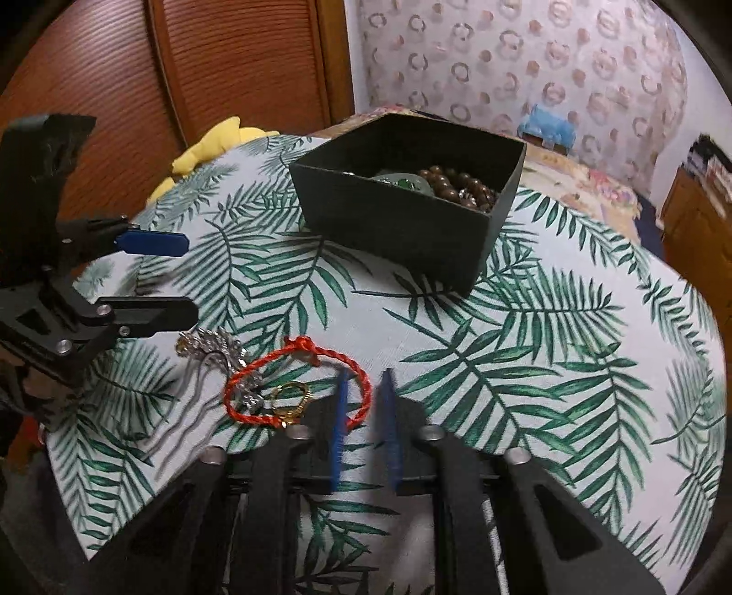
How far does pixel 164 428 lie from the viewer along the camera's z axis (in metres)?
0.122

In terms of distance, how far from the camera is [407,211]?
13.6cm

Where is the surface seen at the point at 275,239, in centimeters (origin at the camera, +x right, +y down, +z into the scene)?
(-6.8, -5.3, 20.3)

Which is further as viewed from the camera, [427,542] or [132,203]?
[132,203]

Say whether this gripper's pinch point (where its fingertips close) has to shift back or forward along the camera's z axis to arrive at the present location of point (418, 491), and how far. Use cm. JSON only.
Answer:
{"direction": "back", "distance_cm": 6.0}

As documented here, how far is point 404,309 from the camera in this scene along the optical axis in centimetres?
15.5

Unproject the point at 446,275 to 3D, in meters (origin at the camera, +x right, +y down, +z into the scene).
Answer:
(0.046, -0.019, 0.154)

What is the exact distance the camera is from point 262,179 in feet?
0.889

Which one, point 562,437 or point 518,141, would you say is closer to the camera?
point 562,437

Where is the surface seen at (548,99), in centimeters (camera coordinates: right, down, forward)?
(115.2, -131.5, 110.8)

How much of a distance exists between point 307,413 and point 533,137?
6.259 ft

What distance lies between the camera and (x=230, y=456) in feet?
0.216

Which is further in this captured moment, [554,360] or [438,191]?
[438,191]

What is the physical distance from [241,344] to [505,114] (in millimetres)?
2052

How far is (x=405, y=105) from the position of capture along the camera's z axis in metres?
1.726

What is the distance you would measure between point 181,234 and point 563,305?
0.272 m

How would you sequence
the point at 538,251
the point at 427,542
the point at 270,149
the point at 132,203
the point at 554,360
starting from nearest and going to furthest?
the point at 427,542
the point at 554,360
the point at 538,251
the point at 270,149
the point at 132,203

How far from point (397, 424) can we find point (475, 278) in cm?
9.3

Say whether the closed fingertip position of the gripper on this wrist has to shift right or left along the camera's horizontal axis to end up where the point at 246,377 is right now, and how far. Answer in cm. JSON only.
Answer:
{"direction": "left", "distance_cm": 6.2}

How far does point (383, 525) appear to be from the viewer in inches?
3.64

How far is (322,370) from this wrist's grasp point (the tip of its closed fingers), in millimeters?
25

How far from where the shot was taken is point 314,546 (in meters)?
0.088

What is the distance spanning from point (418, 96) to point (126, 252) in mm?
2174

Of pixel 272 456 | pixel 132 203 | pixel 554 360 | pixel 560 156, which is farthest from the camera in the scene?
pixel 560 156

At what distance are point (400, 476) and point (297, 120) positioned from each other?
131.9 cm

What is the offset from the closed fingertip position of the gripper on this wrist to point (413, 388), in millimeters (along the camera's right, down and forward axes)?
(22, 1, -1)

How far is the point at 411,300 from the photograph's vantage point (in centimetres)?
15.8
